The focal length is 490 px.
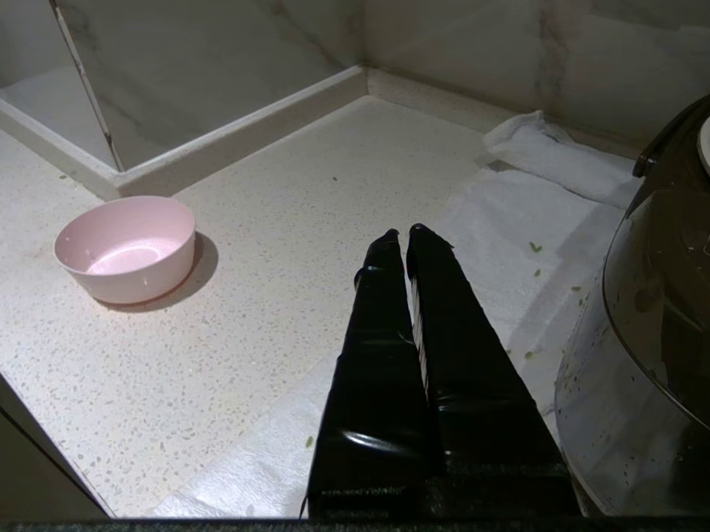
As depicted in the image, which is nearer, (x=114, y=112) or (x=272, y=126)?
(x=114, y=112)

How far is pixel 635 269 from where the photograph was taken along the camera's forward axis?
197 millimetres

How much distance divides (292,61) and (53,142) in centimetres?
30.6

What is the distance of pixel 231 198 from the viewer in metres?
0.56

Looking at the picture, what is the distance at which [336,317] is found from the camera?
0.41 meters

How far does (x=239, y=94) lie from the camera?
1.948 feet

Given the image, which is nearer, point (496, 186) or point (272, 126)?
point (496, 186)

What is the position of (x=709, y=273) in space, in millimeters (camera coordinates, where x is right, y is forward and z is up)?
(127, 167, -3)

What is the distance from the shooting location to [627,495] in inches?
8.56

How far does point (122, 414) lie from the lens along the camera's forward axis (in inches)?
14.09

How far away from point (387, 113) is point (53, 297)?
48.2cm

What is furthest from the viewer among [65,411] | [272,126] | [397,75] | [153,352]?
[397,75]

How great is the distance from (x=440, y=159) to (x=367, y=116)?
6.04 inches

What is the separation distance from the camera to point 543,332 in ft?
1.28

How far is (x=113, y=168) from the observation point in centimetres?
52.3

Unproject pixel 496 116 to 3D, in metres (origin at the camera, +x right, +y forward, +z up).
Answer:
(0.187, 0.635, 0.199)

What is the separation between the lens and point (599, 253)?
451 mm

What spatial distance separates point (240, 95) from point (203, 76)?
0.06 meters

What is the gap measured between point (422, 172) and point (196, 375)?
0.35 meters

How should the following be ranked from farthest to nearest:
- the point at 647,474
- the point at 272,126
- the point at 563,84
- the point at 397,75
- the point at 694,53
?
the point at 397,75
the point at 272,126
the point at 563,84
the point at 694,53
the point at 647,474

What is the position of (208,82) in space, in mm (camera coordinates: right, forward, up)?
(-167, 554, 210)

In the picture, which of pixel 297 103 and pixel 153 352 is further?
pixel 297 103

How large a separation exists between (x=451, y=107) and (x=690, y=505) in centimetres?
57.8
